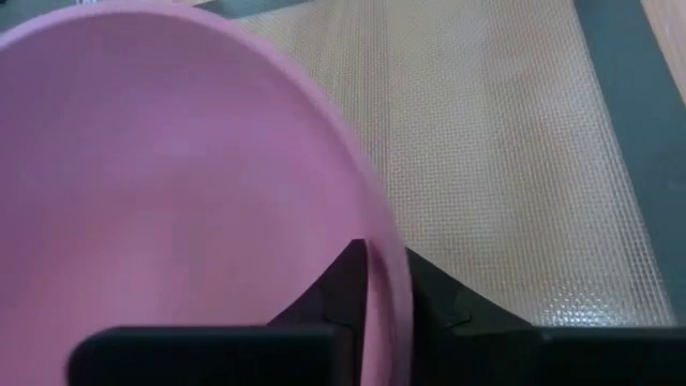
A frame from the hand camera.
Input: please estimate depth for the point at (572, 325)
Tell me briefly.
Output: Maybe 0.110 meters.
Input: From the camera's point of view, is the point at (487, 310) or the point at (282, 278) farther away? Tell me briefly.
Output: The point at (282, 278) is further away.
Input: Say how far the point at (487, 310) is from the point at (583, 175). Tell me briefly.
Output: My estimate is 0.090 meters.
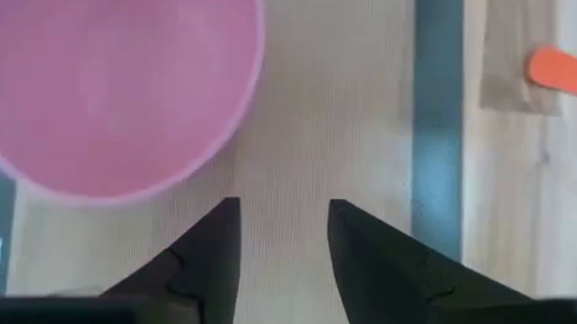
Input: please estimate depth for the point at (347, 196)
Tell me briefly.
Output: Maybe 0.227 meters.
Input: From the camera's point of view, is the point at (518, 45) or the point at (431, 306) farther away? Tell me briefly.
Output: The point at (518, 45) is further away.
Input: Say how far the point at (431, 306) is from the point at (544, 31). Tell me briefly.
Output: My estimate is 0.221 meters.
